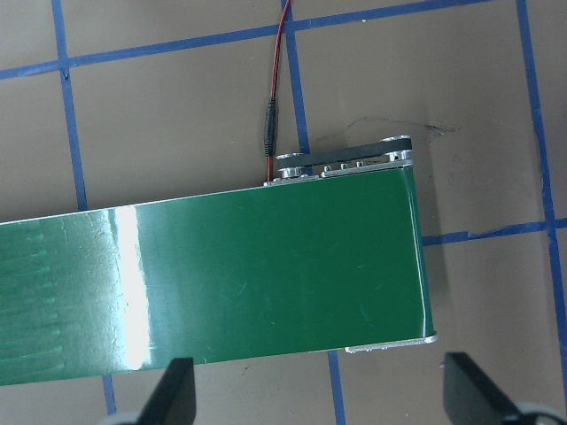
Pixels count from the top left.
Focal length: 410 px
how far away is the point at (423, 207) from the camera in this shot The point at (423, 207) has a depth from the camera of 42.4 cm.
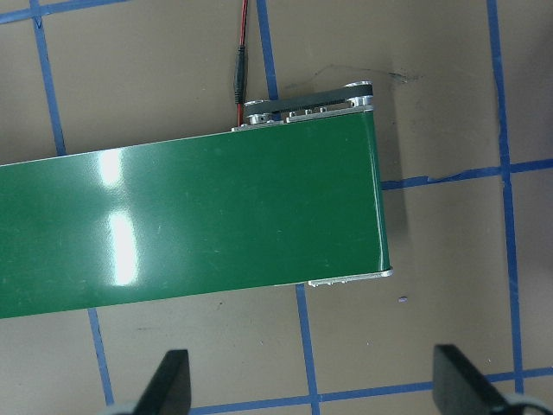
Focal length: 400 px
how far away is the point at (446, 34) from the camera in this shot The point at (446, 34) has a depth from the camera of 41.8 cm.
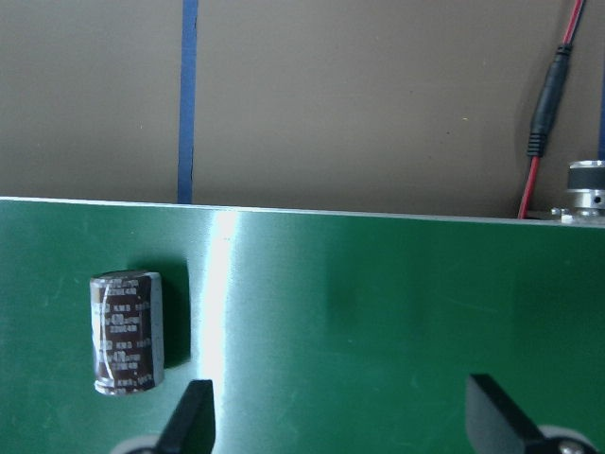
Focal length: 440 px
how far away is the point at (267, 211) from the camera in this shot The point at (267, 211) has a depth from the camera of 20.9 cm.
